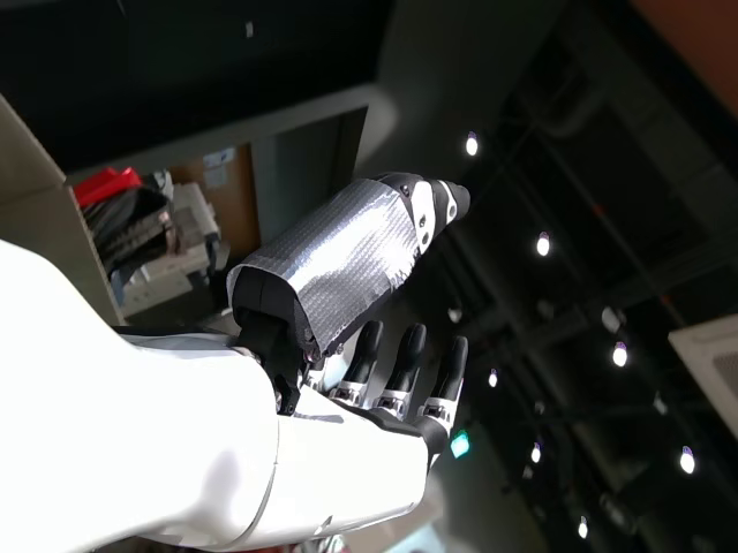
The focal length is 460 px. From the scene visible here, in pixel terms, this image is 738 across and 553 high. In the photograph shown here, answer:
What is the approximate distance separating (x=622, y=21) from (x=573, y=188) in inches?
124.18

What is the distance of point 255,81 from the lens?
8.384ft

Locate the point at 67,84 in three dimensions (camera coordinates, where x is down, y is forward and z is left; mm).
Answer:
(-910, 2090, 1425)

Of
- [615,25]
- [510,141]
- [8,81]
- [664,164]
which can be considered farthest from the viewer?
[510,141]

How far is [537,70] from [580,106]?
43.9cm

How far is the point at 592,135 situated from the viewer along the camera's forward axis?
122.15 inches

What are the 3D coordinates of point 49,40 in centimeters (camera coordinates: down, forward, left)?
(-101.1, 189.7, 137.0)

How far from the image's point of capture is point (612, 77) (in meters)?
2.79

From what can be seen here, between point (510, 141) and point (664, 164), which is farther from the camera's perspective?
point (510, 141)

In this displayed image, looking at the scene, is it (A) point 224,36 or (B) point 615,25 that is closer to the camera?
(B) point 615,25

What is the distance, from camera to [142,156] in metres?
2.44

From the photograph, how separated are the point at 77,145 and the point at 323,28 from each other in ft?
4.73

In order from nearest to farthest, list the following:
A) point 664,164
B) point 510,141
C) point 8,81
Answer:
point 8,81 → point 664,164 → point 510,141

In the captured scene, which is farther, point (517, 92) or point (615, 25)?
point (517, 92)

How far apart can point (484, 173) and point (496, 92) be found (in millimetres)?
925

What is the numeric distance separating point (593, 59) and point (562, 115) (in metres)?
0.45

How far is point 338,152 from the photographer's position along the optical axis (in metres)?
3.53

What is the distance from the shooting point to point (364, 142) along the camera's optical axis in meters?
3.20

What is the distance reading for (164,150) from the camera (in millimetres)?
2480

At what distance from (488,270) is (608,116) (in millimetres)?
1812

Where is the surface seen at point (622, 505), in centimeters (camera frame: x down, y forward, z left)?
(198.0, 392.6, -218.1)

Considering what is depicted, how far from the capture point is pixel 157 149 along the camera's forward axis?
2.44 m

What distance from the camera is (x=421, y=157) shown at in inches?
144.80
